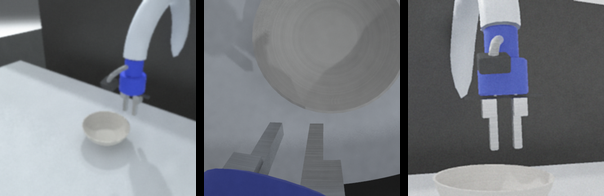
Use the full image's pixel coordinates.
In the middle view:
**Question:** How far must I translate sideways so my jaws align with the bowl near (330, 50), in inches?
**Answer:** Roughly 1.4 in to the right.

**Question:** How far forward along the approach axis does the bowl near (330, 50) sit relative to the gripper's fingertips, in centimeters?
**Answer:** 7.1 cm.

